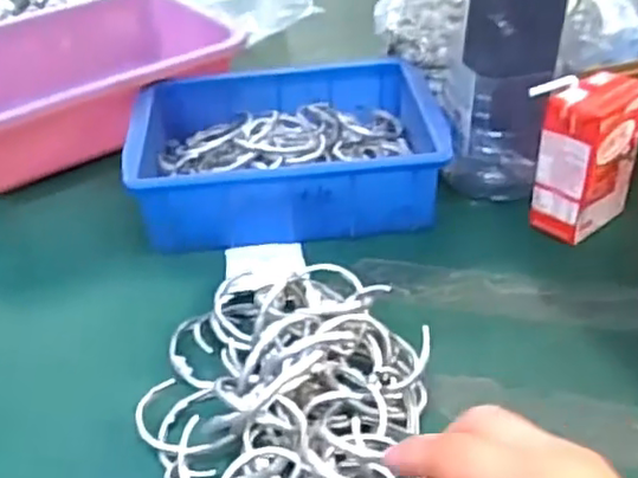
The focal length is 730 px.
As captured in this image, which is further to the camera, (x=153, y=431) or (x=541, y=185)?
(x=541, y=185)

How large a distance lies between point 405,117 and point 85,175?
0.302 meters

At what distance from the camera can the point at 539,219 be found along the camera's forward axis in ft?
1.819

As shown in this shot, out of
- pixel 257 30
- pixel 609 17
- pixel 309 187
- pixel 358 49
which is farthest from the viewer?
pixel 358 49

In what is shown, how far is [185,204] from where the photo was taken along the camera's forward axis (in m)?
0.537

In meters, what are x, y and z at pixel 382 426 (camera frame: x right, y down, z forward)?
(0.034, 0.100, 0.388)

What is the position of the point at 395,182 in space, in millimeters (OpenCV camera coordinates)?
(57, -42, 544)

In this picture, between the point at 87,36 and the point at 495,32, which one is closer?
the point at 495,32

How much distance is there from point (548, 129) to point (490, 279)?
112 millimetres

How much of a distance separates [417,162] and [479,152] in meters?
0.087

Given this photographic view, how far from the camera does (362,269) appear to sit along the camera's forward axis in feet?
1.756

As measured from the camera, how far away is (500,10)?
0.564 m

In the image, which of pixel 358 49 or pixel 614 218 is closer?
pixel 614 218

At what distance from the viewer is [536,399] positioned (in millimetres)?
427

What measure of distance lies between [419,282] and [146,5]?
469mm

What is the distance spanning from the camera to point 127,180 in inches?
20.72

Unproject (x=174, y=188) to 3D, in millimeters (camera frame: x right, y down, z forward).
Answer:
(-106, -37, 528)

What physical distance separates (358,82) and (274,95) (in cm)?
7.7

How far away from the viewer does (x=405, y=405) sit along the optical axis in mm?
415

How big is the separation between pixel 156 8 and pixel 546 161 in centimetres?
45.9

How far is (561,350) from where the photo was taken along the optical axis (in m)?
0.463

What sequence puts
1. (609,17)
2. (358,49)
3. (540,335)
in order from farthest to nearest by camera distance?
1. (358,49)
2. (609,17)
3. (540,335)

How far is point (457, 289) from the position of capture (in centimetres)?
51.5
